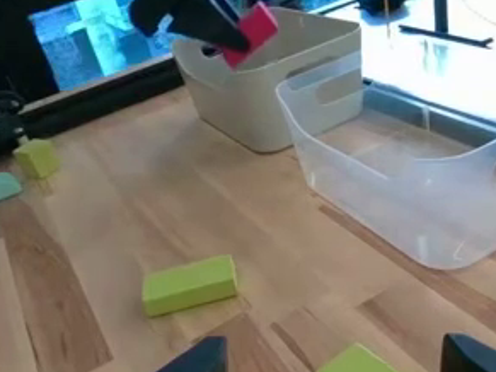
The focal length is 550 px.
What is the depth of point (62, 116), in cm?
69.9
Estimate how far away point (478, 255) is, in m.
0.338
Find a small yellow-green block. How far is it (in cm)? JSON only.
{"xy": [181, 287], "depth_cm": 35.8}
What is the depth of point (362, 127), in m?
0.528
